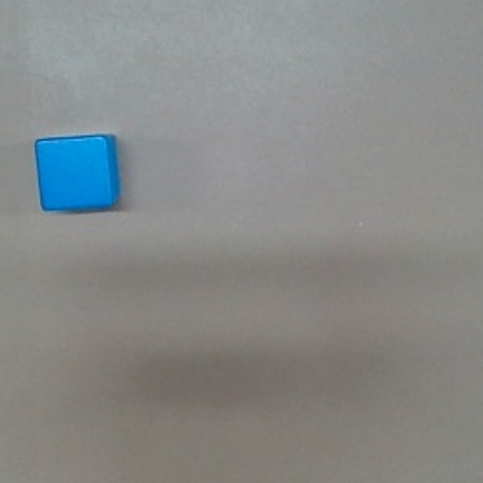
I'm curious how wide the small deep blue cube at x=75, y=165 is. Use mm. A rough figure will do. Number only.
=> 54
